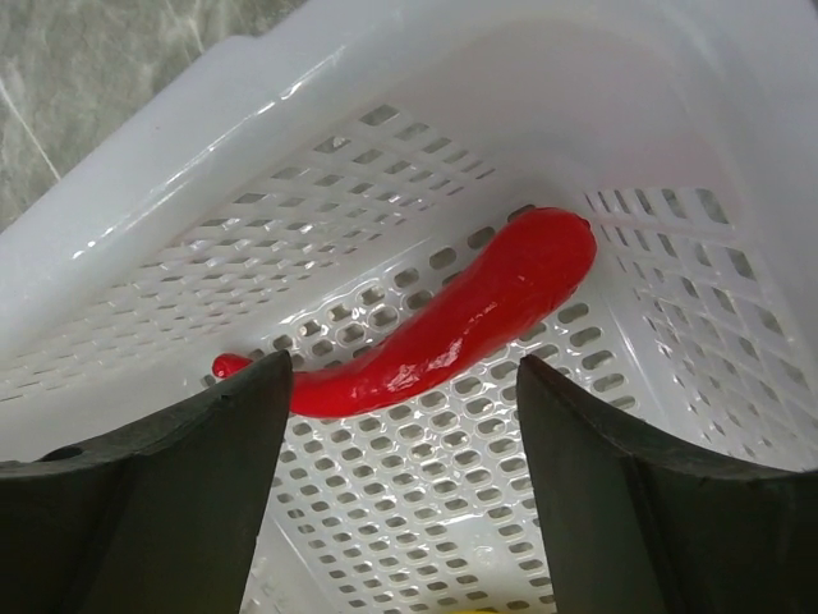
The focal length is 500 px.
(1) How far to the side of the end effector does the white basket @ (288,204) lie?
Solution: 2.3 centimeters to the left
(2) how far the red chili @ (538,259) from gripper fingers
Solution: 5.1 centimeters
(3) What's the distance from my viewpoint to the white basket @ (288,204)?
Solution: 10.9 centimeters
